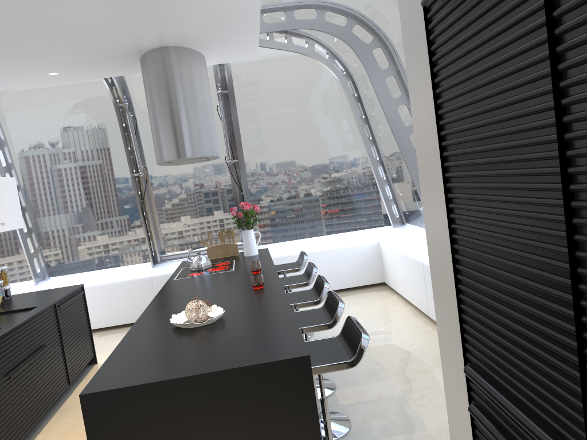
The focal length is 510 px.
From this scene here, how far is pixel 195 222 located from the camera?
701cm

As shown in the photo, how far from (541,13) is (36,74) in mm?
4760

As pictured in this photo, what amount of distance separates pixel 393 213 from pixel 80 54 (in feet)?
14.9

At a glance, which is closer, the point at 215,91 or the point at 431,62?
the point at 431,62

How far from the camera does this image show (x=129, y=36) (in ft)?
13.0

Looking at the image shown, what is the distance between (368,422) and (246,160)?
13.9ft

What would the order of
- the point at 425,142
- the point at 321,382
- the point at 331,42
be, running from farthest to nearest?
the point at 331,42, the point at 321,382, the point at 425,142

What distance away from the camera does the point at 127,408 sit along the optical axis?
220 centimetres

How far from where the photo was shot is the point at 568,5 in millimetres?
853

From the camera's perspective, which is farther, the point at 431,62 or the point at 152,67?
the point at 152,67

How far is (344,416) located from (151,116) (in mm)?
3010

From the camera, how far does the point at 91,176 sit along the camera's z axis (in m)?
6.60

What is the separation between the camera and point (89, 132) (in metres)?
6.41

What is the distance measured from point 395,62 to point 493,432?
4.12 metres

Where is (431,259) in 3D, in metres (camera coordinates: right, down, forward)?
(0.48, 0.14, 1.78)

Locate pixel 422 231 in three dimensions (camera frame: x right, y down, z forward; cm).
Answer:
(165, 14, 648)

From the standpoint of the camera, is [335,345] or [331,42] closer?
[335,345]

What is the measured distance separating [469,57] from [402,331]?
4.07 metres

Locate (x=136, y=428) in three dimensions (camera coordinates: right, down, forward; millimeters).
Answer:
(-684, 906, 2210)

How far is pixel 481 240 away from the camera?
1.34m

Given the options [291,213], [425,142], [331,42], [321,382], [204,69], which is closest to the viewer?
[425,142]

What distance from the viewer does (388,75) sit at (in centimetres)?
493

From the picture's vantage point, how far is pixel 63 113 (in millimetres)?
6267
